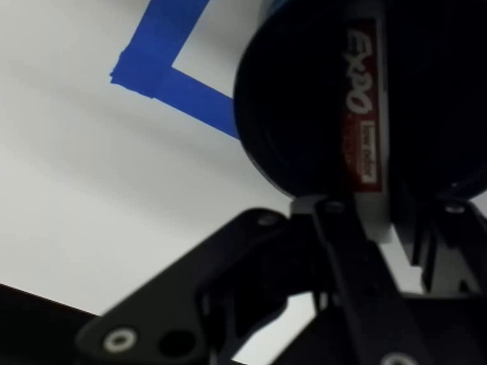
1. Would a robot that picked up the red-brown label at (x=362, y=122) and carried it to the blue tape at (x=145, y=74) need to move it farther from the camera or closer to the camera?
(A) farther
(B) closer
A
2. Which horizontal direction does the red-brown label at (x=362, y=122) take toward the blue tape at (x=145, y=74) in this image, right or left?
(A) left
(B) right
A
